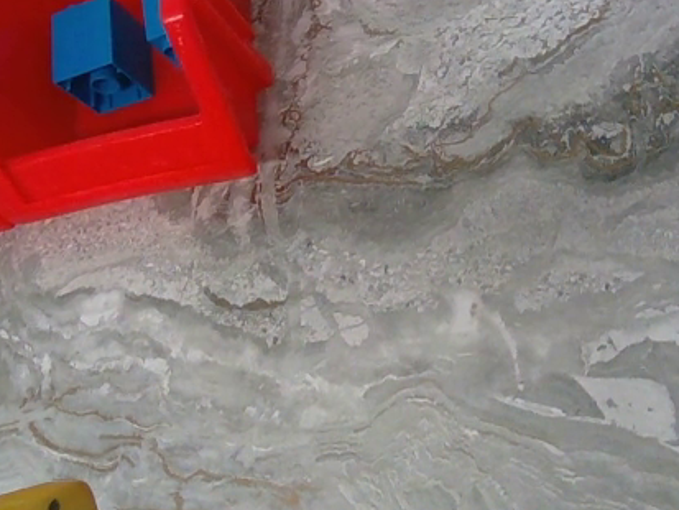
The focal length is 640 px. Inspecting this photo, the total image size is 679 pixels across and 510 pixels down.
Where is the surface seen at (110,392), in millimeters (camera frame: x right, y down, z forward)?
(-101, 61, 297)

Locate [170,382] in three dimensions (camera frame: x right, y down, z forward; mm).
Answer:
(-73, 56, 287)

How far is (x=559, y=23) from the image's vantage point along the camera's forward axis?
0.263 m

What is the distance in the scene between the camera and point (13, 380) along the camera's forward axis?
1.043 feet

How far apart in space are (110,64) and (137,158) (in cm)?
5.8

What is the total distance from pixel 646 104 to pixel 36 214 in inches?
10.33

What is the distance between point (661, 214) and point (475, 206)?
0.071 meters

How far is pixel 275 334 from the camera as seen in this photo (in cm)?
27.4

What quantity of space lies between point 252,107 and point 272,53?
1.55 inches

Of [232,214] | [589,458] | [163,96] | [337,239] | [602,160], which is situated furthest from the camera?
[163,96]

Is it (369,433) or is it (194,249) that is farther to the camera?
(194,249)

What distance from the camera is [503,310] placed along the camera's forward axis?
0.241 meters

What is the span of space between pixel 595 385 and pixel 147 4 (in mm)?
251

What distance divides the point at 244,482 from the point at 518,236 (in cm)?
14.8

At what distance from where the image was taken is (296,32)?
31.0cm

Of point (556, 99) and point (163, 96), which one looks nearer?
point (556, 99)

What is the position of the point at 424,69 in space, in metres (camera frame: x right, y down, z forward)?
(0.038, -0.081, 0.280)

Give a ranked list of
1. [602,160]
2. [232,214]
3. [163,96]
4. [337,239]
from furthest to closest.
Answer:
[163,96], [232,214], [337,239], [602,160]

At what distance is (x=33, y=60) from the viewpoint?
12.49 inches

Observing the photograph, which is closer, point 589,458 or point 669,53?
point 589,458

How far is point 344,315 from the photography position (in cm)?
26.5

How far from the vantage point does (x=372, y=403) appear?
25.1cm

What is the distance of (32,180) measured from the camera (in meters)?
0.285
